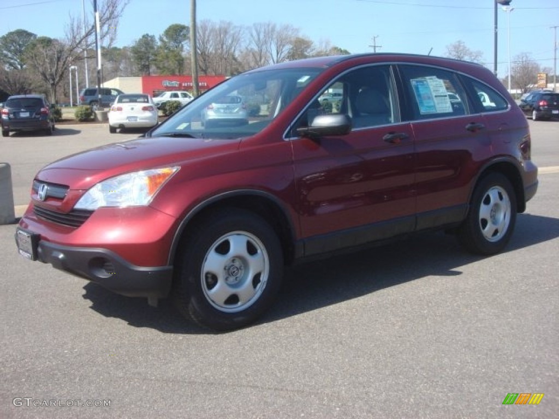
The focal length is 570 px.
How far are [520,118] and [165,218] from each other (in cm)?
409

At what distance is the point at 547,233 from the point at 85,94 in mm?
42978

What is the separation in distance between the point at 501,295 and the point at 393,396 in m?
1.93

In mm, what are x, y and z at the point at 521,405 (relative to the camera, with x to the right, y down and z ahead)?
(1265, 1028, 2988)

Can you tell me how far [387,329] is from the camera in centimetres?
394

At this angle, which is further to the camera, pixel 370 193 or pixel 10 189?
pixel 10 189

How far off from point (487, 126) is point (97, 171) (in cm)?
367

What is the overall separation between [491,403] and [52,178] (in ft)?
10.4

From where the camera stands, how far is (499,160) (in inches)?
217

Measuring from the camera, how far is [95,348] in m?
3.74

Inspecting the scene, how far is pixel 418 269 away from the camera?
5.33 metres

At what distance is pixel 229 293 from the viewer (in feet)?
12.8

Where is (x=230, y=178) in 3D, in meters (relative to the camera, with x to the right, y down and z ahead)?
(-0.33, -0.21, 3.83)

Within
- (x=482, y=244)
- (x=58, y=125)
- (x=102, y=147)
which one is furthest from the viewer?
(x=58, y=125)

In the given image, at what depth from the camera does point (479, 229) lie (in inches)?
217

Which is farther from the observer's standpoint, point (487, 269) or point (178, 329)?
point (487, 269)

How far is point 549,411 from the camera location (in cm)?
293

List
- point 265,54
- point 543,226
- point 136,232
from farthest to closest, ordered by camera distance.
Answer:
1. point 265,54
2. point 543,226
3. point 136,232

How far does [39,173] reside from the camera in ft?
14.3

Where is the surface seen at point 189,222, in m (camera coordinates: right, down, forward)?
(-0.60, 0.09, 3.77)

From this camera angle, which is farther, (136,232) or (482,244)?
(482,244)

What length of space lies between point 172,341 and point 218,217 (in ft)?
2.92

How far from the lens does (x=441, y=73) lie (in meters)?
5.36
